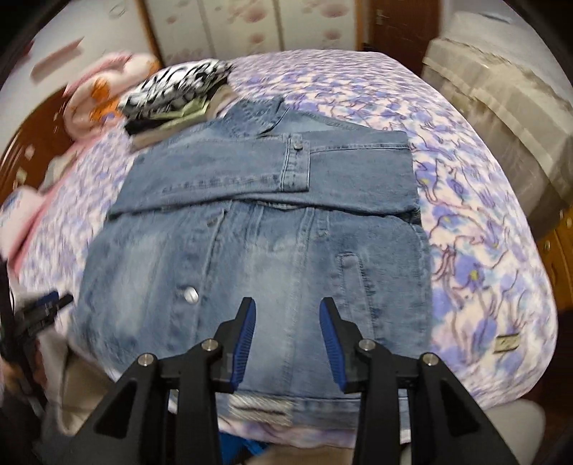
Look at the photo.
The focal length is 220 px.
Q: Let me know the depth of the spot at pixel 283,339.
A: About 21.2 cm from the camera.
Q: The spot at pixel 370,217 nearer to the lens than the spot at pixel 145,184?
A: yes
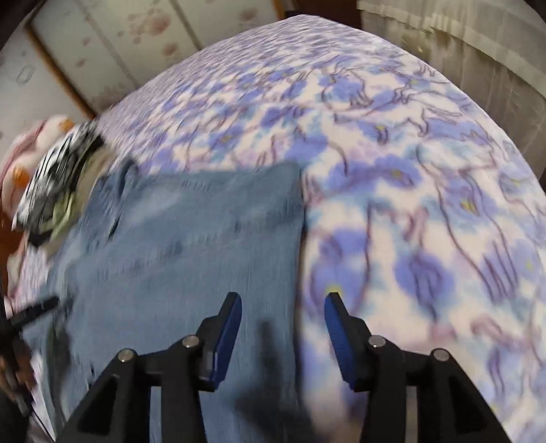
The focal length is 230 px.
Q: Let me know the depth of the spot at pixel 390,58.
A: About 27.9 cm from the camera.
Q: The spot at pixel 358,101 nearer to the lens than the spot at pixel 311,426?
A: no
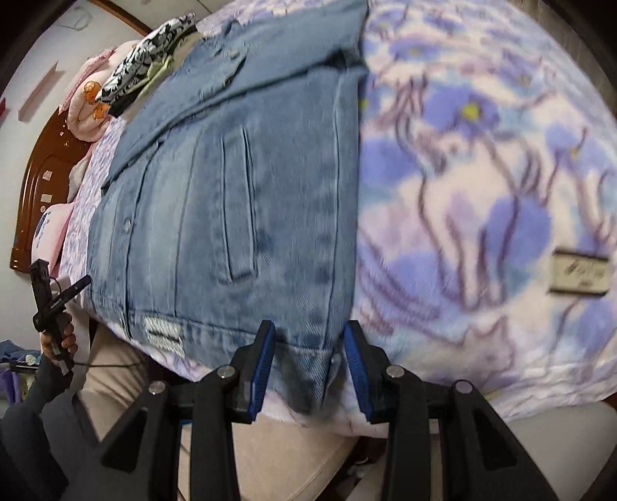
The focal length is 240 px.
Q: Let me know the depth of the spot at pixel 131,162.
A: About 30.0 cm from the camera.
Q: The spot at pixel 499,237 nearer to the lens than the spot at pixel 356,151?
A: yes
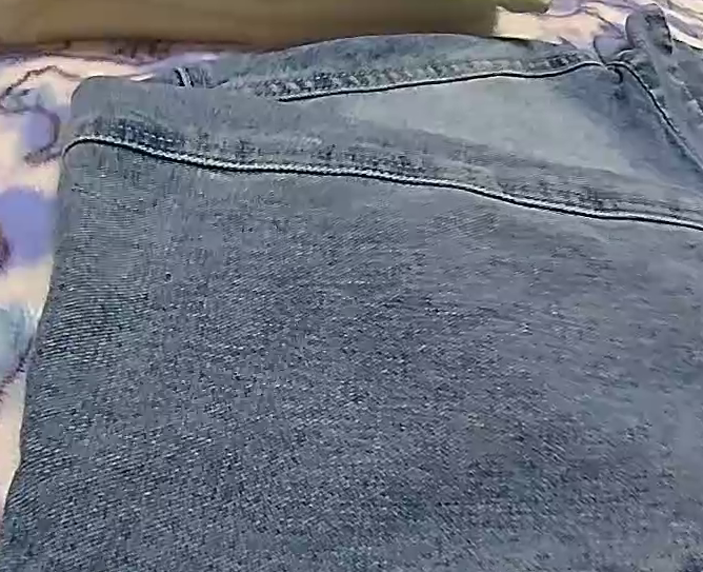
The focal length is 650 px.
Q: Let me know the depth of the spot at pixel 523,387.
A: About 16.7 cm from the camera.
